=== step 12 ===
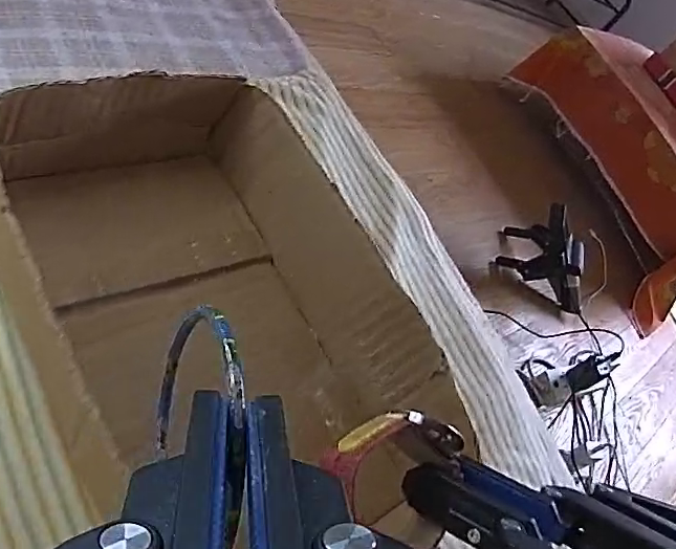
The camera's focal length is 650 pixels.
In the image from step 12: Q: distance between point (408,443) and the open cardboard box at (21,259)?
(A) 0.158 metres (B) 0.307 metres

A

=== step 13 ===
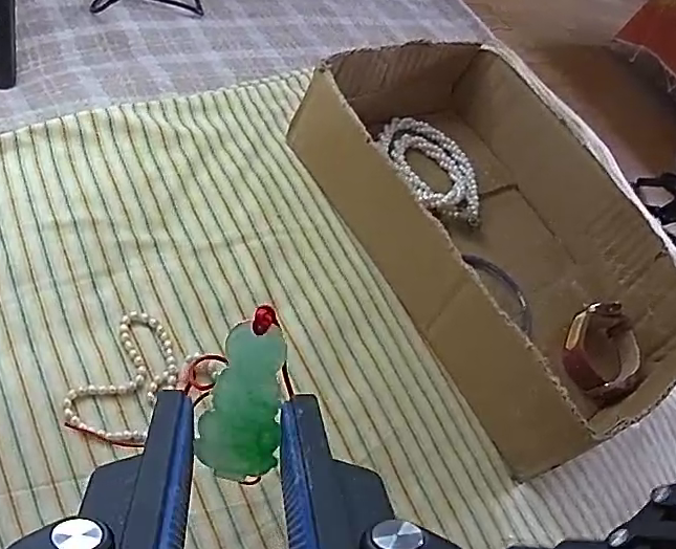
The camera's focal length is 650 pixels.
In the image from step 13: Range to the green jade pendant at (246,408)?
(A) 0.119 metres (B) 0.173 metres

A

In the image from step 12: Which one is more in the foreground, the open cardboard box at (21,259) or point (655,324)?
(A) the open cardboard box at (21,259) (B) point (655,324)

A

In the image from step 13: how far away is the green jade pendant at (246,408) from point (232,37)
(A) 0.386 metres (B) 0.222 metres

A

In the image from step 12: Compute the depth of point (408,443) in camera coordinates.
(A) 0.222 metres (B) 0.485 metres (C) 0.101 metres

A

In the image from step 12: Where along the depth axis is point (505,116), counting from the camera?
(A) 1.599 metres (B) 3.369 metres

A

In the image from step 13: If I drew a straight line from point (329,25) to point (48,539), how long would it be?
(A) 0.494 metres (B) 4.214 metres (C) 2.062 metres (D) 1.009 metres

A

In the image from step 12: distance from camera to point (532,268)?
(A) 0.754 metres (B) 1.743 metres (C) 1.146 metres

C

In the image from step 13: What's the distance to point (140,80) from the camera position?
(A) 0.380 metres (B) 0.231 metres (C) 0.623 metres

A

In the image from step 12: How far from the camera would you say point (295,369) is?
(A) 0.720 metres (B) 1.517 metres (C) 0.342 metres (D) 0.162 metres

C

